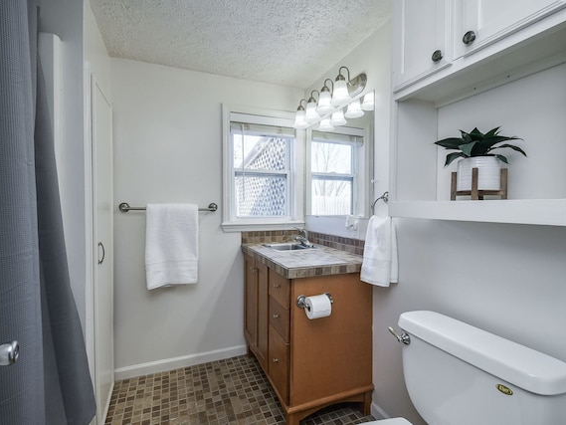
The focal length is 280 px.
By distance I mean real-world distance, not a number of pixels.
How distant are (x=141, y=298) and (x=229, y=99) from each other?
1683mm

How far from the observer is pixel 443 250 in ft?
4.14

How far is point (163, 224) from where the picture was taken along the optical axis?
2.03 metres

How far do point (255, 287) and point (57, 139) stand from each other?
144 centimetres

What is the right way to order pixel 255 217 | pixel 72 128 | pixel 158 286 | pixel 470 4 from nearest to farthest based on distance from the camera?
pixel 470 4
pixel 72 128
pixel 158 286
pixel 255 217

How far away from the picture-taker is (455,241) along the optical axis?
121 centimetres

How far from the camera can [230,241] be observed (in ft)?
7.57

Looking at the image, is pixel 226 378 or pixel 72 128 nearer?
pixel 72 128

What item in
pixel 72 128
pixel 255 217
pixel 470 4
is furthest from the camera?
pixel 255 217

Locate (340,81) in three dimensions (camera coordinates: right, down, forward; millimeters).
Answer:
(368, -839, 1806)

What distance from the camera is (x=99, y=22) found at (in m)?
1.61

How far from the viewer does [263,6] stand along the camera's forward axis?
1.47m

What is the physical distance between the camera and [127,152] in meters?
2.02

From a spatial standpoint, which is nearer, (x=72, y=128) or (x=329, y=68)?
(x=72, y=128)

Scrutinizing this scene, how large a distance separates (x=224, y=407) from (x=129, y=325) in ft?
2.97

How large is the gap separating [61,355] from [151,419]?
2.72 feet

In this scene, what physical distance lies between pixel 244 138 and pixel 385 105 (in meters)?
1.18

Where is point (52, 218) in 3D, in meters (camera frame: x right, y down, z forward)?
(-0.88, 0.02, 1.07)

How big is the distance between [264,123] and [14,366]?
82.2 inches

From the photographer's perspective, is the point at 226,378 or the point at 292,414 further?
the point at 226,378

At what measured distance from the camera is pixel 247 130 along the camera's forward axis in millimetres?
2359

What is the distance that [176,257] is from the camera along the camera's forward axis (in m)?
2.05

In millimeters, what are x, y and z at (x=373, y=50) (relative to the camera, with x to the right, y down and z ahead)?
(542, -972, 1696)
